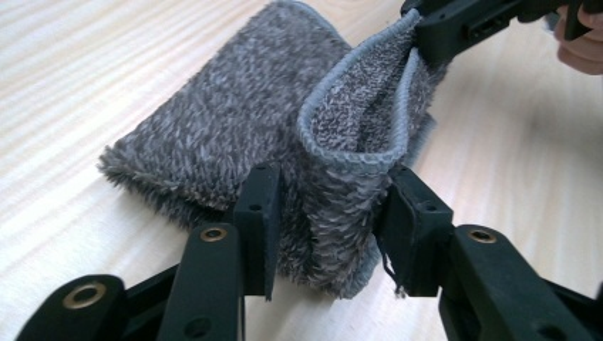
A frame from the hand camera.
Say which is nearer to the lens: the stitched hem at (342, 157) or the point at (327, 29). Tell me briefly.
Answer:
the stitched hem at (342, 157)
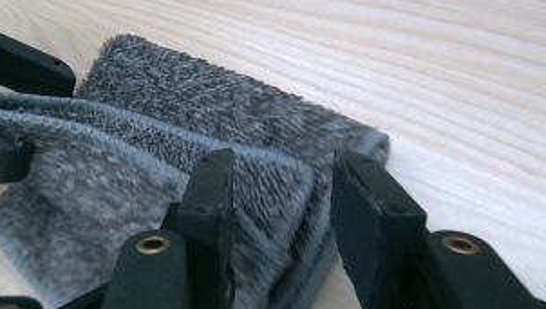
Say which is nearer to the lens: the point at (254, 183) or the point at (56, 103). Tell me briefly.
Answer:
the point at (254, 183)
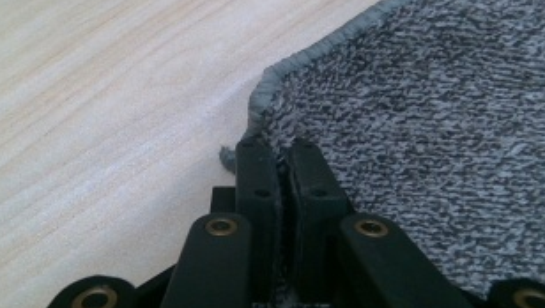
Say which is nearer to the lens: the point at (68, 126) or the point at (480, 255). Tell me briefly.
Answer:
the point at (480, 255)
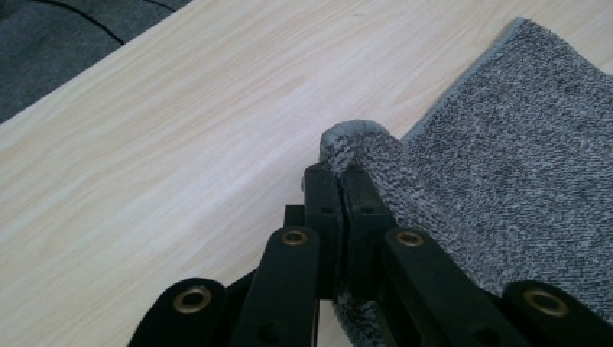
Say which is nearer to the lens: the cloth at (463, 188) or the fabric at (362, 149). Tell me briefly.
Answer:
the fabric
